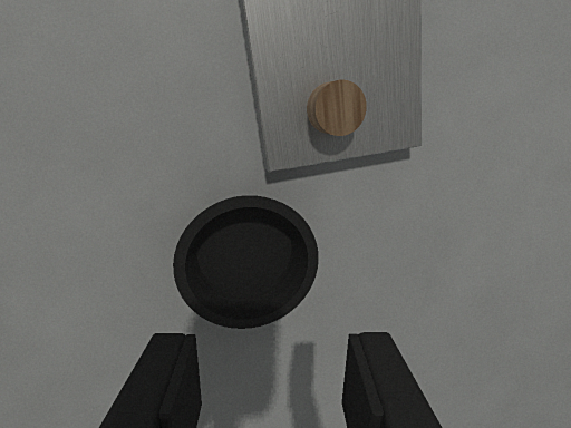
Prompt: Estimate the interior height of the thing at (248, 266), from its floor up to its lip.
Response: 1.4 cm

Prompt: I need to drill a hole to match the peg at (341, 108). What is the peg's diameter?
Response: 1.9 cm

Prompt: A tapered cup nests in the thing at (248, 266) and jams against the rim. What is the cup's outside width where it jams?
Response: 4.8 cm

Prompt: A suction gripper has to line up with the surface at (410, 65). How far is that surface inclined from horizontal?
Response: 0°

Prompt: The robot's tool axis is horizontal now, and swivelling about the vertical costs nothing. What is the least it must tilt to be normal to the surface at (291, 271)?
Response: 17°

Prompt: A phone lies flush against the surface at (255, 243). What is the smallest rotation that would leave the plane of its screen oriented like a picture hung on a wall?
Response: 90°

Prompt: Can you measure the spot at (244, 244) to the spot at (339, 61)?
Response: 8.1 cm

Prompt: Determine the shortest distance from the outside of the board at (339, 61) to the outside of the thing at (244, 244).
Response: 1.0 cm

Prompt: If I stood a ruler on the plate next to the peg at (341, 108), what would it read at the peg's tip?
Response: 1.2 cm

